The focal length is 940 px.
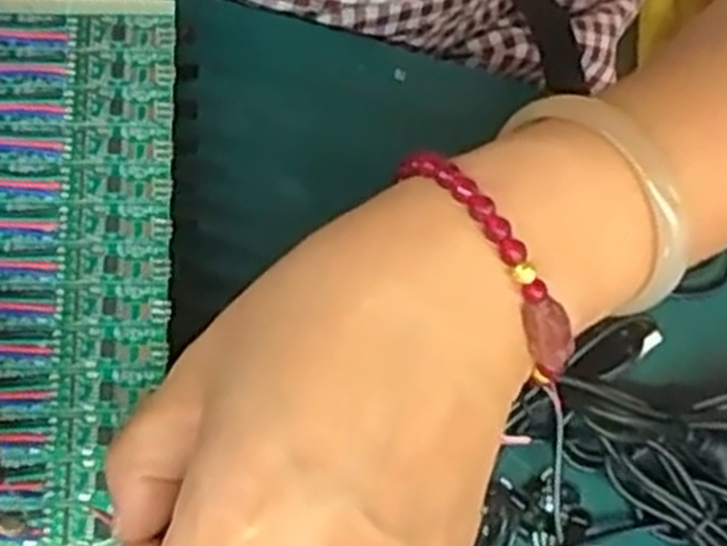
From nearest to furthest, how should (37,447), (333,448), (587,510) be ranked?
(333,448), (37,447), (587,510)

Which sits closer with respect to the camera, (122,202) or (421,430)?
(421,430)

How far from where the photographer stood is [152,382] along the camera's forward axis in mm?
262

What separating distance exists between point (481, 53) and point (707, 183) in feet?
0.641

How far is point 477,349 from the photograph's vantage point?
216mm

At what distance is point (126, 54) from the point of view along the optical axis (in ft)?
0.907

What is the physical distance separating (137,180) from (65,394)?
0.065 m

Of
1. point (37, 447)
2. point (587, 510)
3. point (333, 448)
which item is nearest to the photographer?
point (333, 448)

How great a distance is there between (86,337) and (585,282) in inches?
5.33

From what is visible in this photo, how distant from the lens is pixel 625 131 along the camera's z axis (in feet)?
0.786

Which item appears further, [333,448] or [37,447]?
[37,447]

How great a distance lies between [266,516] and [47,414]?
0.095 meters

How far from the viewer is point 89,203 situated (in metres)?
0.267

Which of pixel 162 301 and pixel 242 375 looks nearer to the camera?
pixel 242 375

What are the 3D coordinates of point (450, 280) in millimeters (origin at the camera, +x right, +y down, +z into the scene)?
(19, 1, 214)

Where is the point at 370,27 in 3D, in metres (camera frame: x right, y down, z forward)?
(0.002, -0.100, 0.377)

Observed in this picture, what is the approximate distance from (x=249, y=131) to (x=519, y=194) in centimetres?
12.6

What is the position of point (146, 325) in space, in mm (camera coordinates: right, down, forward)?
(-62, 15, 264)

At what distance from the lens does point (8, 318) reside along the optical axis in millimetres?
258

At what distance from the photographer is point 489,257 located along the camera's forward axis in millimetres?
219

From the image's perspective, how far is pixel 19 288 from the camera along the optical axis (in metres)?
0.260

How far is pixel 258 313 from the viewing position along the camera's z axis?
0.218 metres

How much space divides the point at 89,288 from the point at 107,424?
39mm
